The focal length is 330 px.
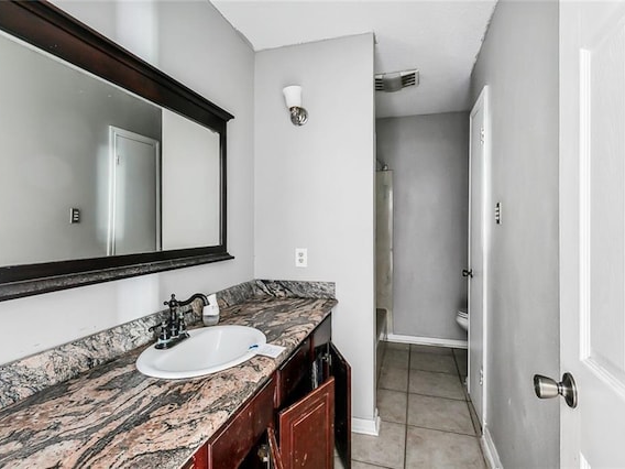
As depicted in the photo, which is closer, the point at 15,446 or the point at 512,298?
the point at 15,446

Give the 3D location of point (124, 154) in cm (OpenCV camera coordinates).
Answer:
(-69, -29, 123)

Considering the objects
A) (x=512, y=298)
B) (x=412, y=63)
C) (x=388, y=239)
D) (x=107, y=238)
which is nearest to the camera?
(x=107, y=238)

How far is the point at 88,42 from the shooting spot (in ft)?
3.53

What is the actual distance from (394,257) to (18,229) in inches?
128

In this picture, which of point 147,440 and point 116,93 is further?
point 116,93

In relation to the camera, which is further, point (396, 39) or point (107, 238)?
point (396, 39)

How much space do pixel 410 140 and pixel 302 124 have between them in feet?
6.31

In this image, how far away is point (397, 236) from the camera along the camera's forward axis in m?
3.64

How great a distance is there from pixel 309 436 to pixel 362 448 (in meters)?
0.81

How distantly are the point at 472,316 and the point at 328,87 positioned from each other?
1866 millimetres

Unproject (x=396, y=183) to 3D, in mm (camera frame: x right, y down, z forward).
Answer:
(936, -566, 3638)

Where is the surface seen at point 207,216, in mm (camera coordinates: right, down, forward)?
(-545, -94, 1727)

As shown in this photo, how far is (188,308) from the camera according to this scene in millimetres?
1551

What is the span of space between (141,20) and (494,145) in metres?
1.77

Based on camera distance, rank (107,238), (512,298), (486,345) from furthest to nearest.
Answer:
(486,345) → (512,298) → (107,238)

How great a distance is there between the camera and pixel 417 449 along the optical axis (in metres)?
1.86

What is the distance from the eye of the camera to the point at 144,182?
4.31ft

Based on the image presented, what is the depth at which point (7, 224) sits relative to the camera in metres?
0.88

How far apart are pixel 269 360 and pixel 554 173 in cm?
114

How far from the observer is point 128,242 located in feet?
4.08

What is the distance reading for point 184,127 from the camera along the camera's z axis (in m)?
1.56

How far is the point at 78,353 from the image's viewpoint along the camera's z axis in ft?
3.43
